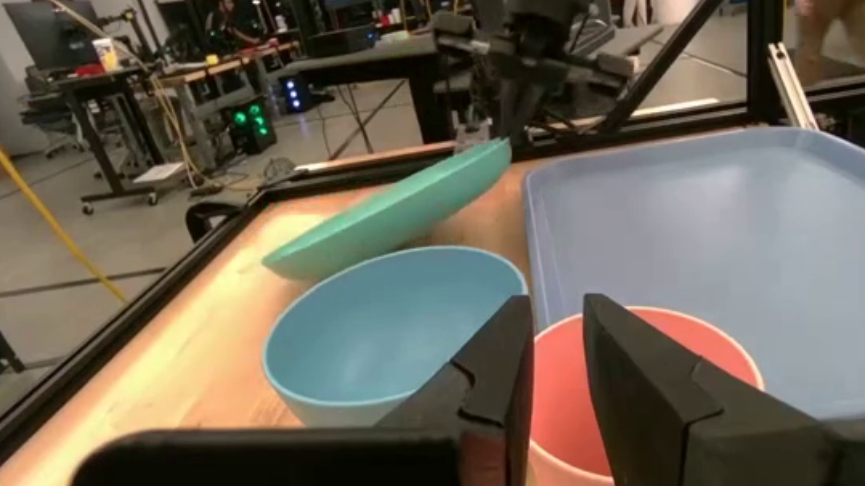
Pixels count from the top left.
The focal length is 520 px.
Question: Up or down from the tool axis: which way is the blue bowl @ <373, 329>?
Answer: down

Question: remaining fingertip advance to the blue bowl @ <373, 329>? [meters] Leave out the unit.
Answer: 0.222

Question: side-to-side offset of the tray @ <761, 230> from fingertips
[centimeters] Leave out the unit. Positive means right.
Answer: 21.6

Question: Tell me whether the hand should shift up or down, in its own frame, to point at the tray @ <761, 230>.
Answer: down

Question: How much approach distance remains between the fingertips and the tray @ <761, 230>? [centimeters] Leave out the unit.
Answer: 33.0

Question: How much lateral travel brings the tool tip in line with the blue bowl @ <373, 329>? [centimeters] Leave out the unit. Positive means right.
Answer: -10.3

